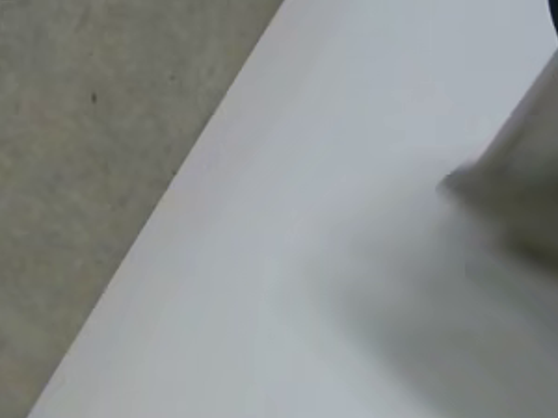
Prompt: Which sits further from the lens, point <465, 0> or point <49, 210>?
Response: point <49, 210>

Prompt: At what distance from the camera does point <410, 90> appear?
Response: about 36.7 cm

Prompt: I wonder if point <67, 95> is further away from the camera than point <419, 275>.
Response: yep

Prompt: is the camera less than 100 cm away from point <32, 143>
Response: yep

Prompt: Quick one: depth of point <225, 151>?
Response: about 57.7 cm

